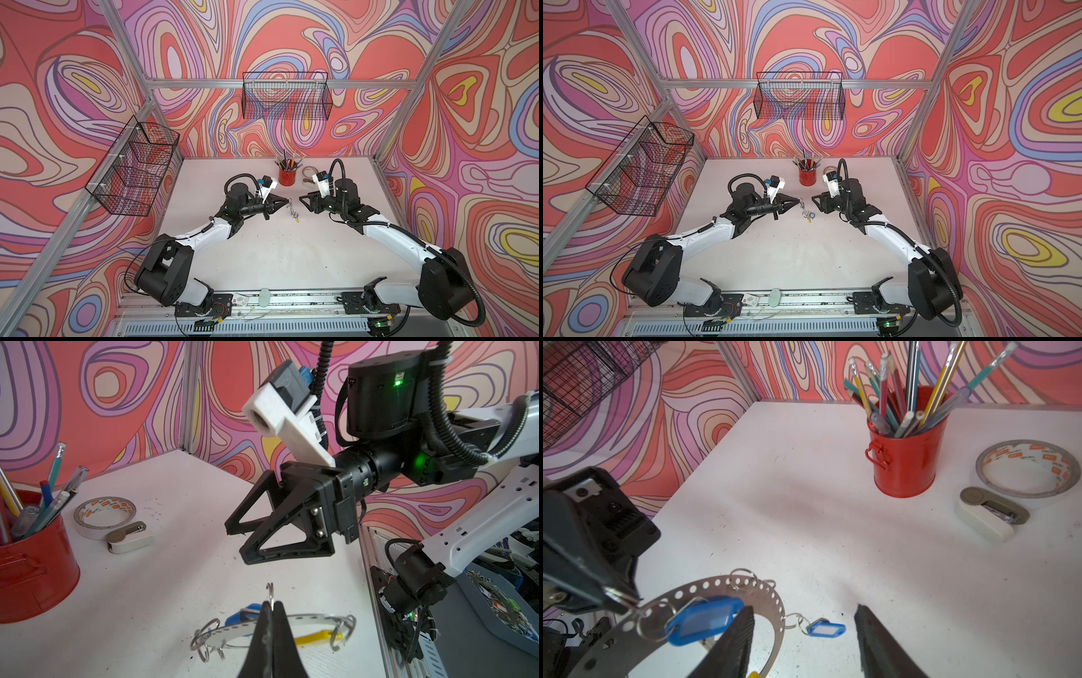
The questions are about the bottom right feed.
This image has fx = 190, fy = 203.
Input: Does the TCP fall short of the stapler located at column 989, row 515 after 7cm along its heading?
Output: yes
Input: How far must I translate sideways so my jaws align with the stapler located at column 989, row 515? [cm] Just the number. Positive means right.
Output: 22.8
